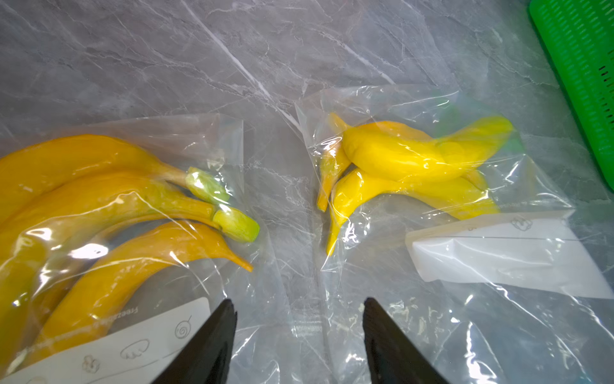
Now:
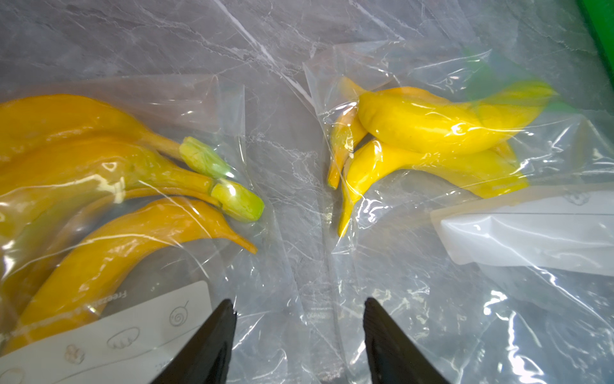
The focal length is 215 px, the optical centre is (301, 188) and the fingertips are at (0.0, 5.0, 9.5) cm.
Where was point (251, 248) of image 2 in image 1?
[248, 267]
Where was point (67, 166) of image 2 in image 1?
[90, 198]
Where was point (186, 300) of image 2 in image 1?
[189, 315]
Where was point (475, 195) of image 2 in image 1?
[451, 216]
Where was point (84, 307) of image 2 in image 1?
[101, 322]
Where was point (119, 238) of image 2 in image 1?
[130, 259]
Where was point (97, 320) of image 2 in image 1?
[112, 333]
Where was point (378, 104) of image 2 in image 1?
[360, 140]
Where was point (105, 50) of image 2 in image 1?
[119, 87]
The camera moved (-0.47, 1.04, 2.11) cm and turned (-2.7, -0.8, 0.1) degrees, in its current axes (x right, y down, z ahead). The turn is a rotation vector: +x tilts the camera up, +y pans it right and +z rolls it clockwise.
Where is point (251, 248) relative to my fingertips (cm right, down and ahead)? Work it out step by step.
Same point in image 1: (248, 267)
Lens distortion: small
With the camera's turn undone = (248, 267) rotated by (2.7, 0.8, -0.1) degrees = (252, 256)
Shift in y = 256 - 248 = 8 px, too small to triangulate
Depth by eye ≈ 15.8 cm
Right of the camera ≈ -3.6 cm
Down from the camera ≈ 4.2 cm
From the fingertips = (right, down, depth) - fingertips = (-3.6, 4.2, 15.8) - (0.0, 5.0, 9.5) = (-3.6, -0.8, 6.3) cm
Is that point where the fingertips would close? no
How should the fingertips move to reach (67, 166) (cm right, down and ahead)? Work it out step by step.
Same point in image 1: (90, 198)
Lens distortion: small
With the camera's turn undone = (90, 198) rotated by (2.7, 0.8, -0.1) degrees = (96, 188)
Shift in x = 96 - 67 = 29 px
Pixels from centre = 96 - 301 = -205 px
Depth = (focal length × move right - pixels from centre × move ahead) / shift = (215 × (-0.47) - (-205) × 2.11) / 29 = (-101.05 - (-432.55)) / 29 = 331.5 / 29 = 11.4 cm
Right of the camera = (x - centre x) × depth / focal length = (67 - 301) × 11.4 / 215 = -12.4 cm
Down from the camera = (y - centre y) × depth / focal length = (166 - 188) × 11.4 / 215 = -1.2 cm
From the fingertips = (right, down, depth) - fingertips = (-12.4, -1.2, 11.4) - (0.0, 5.0, 9.5) = (-12.4, -6.2, 1.9) cm
Is that point where the fingertips would close? no
